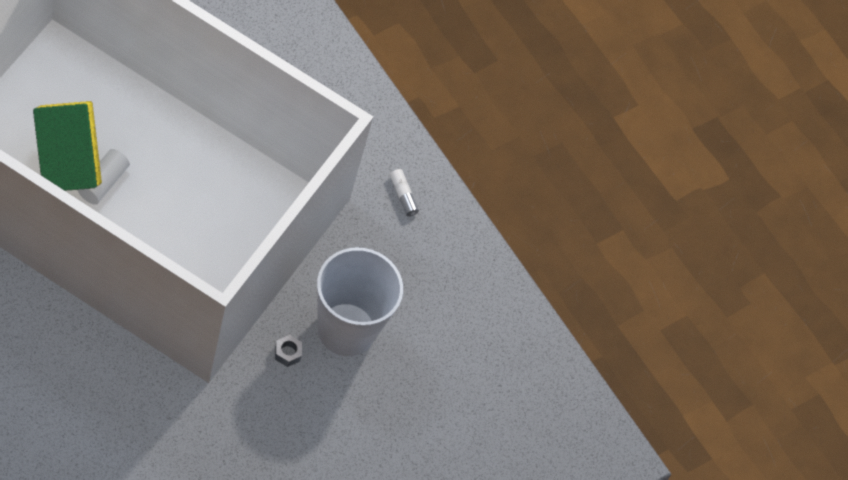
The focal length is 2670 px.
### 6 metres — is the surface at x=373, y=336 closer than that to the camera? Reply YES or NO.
YES

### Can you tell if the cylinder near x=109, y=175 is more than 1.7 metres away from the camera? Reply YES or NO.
YES

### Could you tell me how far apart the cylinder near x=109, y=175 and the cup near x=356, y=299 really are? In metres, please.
0.28 metres

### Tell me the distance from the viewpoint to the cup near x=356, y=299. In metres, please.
2.70 metres

